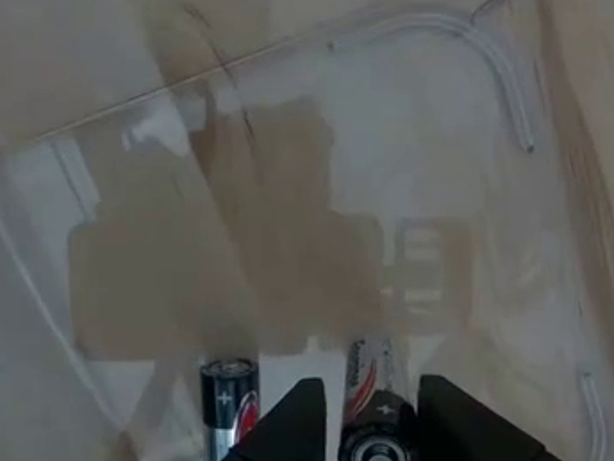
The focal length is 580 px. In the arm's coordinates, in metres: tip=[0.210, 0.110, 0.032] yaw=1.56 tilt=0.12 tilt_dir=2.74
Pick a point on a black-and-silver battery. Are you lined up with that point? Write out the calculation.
Black-and-silver battery: pixel (229, 376)
Where the gripper would land: (361, 396)
Gap right in the picture ≈ -0.027 m
Gap up in the picture ≈ -0.009 m, after correcting for the viewing angle (in raw pixels, the point is above the landing spot)
Picture right, in the arm's axes = (cos(yaw), sin(yaw)) = (cos(1.56), sin(1.56)) = (0.011, 1.000)
Picture up, in the arm's axes = (-sin(yaw), cos(yaw)) = (-1.000, 0.011)
Move = gap right × picture right + gap up × picture up = -0.027 × (0.011, 1.000) + (-0.009) × (-1.000, 0.011) = (0.009, -0.027) m
Goal = tip + move = (0.210, 0.110) + (0.009, -0.027) = (0.219, 0.083) m
Length of the move = √(0.009² + (-0.027)²) = 0.028 m
Lined up (within 0.02 m)? 0.028 ≥ 0.02, so no
